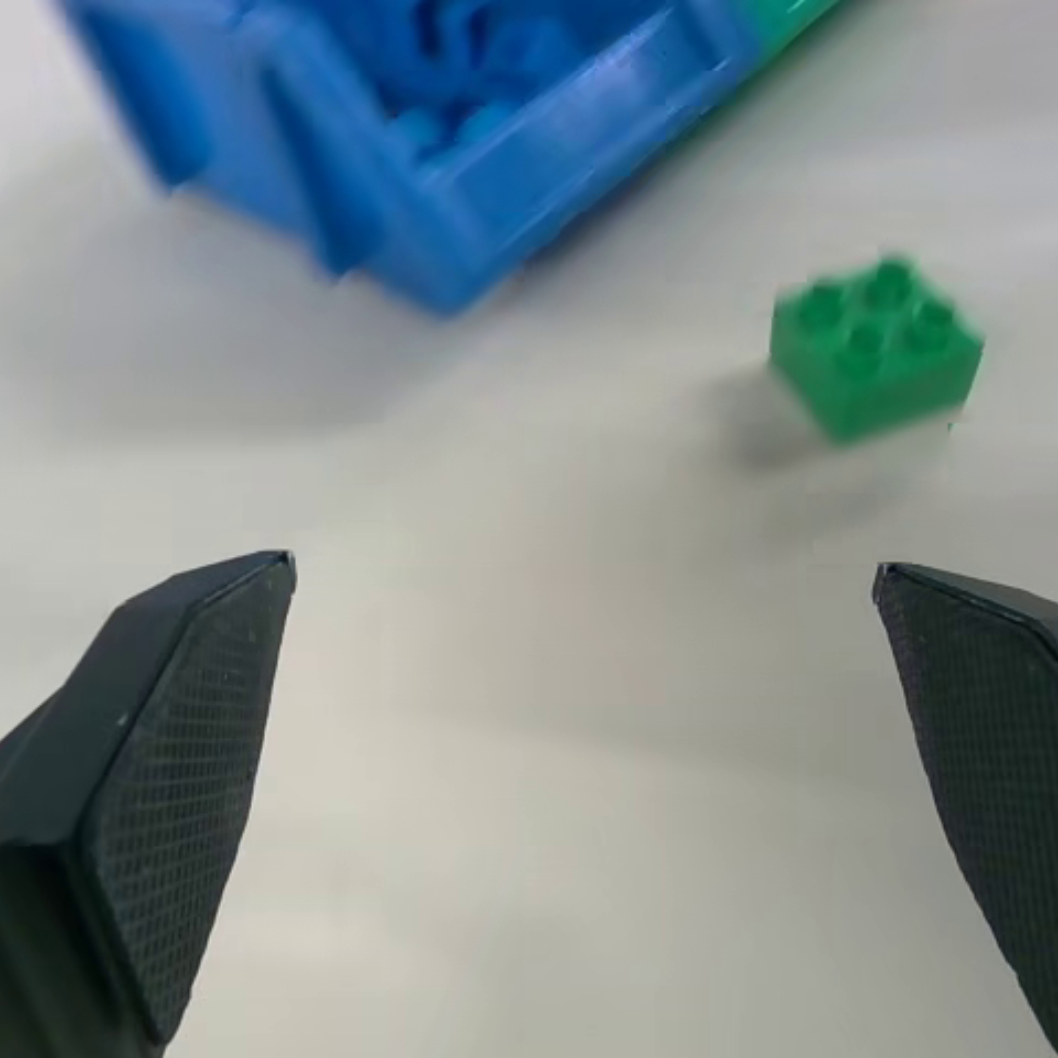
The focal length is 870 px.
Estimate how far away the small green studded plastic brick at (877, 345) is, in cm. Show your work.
True size ≈ 3.7 cm
Edge pixels: (786, 375), (960, 318)
Size in the image = sqrt((960 - 786)^2 + (375 - 318)^2) = 183 px
Distance from the camera = focal length * true size / size in the image = 870 * 3.7 / 183 = 17.6 cm
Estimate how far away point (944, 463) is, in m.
0.18
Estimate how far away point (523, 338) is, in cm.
22.2
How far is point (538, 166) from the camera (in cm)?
20.2
